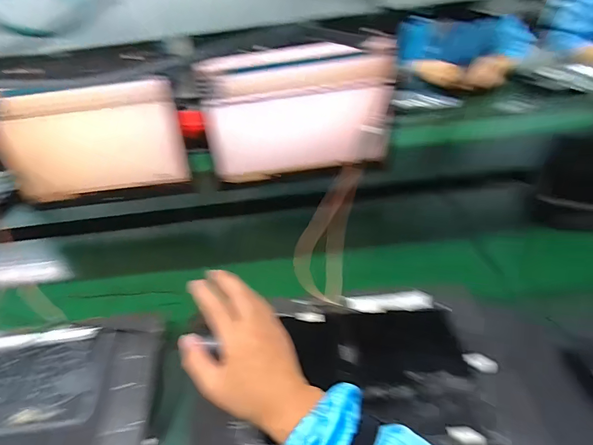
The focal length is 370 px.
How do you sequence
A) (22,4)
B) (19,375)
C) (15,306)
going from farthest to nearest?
(15,306)
(19,375)
(22,4)

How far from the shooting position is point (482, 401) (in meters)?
0.440

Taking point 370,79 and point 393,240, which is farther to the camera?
point 393,240

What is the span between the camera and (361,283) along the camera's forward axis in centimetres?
80.7

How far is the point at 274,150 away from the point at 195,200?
209 millimetres

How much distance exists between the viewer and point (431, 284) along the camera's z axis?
71.3 centimetres

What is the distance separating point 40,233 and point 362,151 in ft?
2.648

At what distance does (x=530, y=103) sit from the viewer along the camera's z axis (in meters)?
1.169

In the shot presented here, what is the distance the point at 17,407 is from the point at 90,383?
8.9cm

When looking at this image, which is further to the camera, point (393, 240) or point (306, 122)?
point (393, 240)

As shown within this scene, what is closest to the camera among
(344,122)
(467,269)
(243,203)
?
(467,269)

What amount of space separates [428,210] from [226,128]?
422 mm

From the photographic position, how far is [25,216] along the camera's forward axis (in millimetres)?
847

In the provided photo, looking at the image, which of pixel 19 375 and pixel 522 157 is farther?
pixel 522 157

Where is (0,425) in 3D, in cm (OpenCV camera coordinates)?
(-35.9, 24.6, 41.6)

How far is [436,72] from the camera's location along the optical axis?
1.207m

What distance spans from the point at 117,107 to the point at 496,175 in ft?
2.265

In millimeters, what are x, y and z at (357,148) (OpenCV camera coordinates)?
(120, -149, 765)

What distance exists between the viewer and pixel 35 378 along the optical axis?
45.7cm

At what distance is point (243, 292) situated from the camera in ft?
1.309

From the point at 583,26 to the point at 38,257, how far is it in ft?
5.949

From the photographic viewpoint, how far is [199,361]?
0.363m

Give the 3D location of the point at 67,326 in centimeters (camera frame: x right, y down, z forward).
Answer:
(-34.4, 15.6, 52.5)
